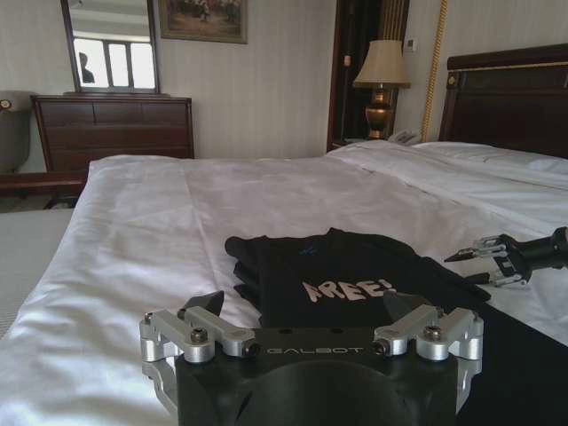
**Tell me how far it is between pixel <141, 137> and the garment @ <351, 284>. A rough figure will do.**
Roughly 2.8 metres

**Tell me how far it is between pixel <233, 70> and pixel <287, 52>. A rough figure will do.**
Roughly 0.6 metres

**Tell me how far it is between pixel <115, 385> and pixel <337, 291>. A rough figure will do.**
Roughly 0.4 metres

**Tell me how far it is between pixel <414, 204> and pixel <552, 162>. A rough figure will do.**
Roughly 0.9 metres

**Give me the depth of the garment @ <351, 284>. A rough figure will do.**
Roughly 0.6 metres

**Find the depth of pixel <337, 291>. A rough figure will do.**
Roughly 0.6 metres

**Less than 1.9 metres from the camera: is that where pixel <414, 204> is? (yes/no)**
Yes

